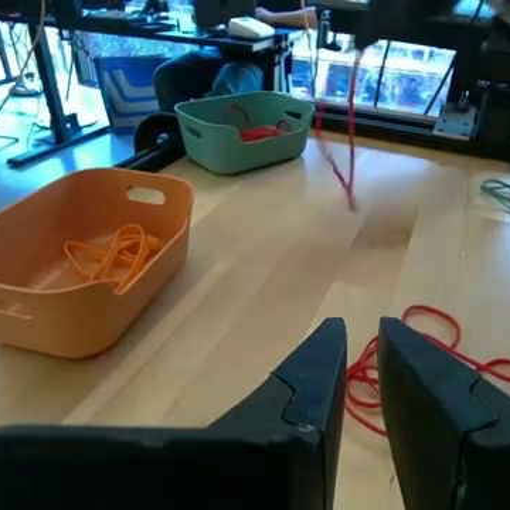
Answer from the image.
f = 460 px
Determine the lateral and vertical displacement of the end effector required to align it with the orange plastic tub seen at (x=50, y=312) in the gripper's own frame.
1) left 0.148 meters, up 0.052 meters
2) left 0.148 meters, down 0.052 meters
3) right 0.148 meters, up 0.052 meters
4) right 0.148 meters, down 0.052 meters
2
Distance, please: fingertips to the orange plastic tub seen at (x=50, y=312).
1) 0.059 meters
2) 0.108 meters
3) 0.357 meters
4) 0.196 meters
4
